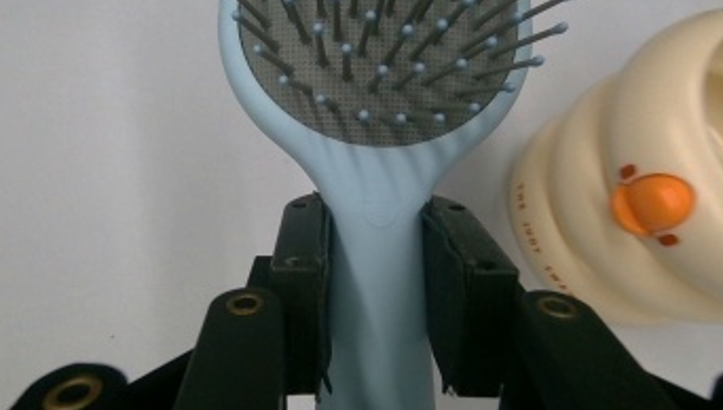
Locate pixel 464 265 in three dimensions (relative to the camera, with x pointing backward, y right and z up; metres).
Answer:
(-0.076, 0.016, -0.010)

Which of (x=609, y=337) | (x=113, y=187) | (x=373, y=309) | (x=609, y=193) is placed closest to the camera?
(x=609, y=337)

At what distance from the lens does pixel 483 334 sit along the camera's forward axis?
7.4cm

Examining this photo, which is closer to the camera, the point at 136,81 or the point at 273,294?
the point at 273,294

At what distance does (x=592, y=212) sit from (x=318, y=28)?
124mm

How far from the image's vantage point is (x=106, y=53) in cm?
21.6

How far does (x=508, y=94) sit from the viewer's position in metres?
0.098

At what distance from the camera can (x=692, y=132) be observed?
0.442 feet

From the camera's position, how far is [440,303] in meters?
0.084

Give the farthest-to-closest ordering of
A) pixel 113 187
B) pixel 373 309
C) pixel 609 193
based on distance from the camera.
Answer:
pixel 113 187 → pixel 609 193 → pixel 373 309

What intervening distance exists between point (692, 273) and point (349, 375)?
11.7cm

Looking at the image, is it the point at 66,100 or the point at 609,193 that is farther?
the point at 66,100

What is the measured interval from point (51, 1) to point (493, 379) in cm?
26.4

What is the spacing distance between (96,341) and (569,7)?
0.982 ft

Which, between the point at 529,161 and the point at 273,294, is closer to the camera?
the point at 273,294

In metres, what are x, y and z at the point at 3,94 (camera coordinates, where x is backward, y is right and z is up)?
(-0.202, -0.169, 0.052)

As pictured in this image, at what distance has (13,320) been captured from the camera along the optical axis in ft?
0.581

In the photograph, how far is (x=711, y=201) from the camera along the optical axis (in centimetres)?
13.1

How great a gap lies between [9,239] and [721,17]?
0.906 feet

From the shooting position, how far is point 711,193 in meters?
0.131

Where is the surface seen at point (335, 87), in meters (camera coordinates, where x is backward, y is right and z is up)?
(-0.095, -0.006, 0.024)

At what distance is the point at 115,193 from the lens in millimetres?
198

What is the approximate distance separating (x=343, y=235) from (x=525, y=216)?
0.435ft
